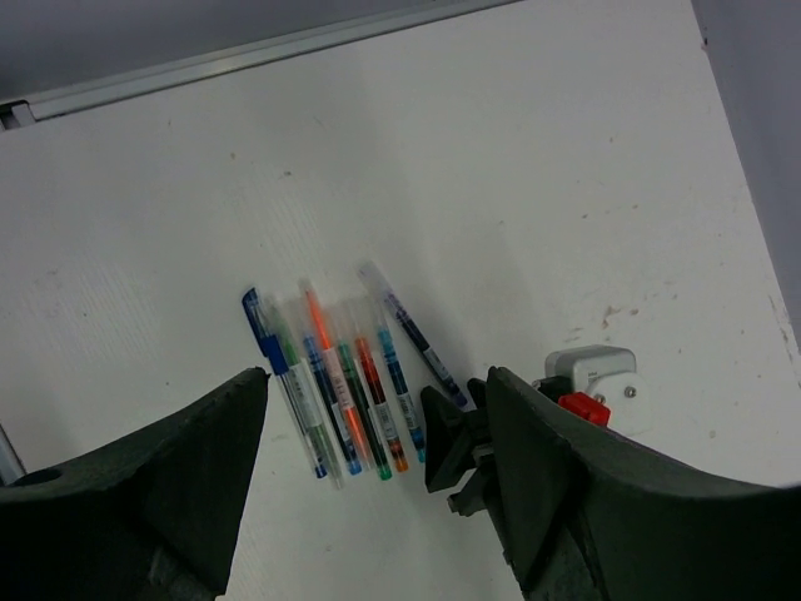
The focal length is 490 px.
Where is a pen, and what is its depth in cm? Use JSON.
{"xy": [316, 312], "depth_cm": 36.7}
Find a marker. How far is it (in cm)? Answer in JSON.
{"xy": [371, 276], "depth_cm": 38.5}
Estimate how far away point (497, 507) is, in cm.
29.2
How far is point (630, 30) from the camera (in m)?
0.49
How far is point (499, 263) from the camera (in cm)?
42.5
